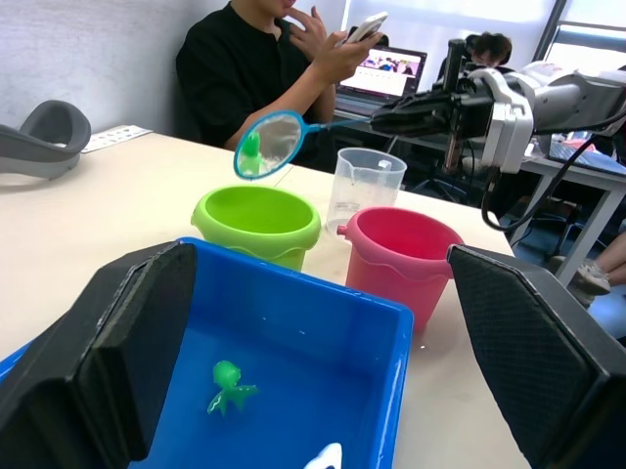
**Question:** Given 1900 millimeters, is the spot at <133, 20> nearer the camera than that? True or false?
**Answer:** true

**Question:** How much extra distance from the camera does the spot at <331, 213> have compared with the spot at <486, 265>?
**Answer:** 497 millimeters

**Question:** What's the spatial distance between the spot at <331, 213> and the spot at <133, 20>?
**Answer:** 619 millimeters

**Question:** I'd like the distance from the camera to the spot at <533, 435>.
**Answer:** 64 millimeters

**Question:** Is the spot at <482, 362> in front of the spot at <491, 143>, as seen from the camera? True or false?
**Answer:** true

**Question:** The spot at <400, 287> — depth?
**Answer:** 343 millimeters

